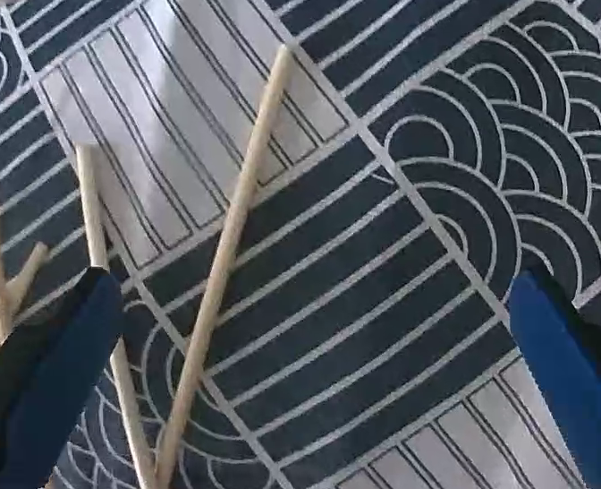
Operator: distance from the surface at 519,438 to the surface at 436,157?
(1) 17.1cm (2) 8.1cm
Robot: (2) 8.1cm
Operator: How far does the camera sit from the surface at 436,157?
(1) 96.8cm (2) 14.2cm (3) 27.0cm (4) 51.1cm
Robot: (2) 14.2cm
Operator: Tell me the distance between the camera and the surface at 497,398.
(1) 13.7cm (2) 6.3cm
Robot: (1) 13.7cm
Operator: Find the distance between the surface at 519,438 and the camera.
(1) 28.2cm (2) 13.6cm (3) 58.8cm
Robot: (2) 13.6cm
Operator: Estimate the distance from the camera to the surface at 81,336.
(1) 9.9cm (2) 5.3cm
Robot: (1) 9.9cm
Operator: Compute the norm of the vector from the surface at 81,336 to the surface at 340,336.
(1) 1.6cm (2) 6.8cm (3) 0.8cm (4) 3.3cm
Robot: (2) 6.8cm
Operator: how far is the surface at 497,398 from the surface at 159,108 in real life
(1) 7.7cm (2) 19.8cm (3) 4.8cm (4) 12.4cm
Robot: (4) 12.4cm
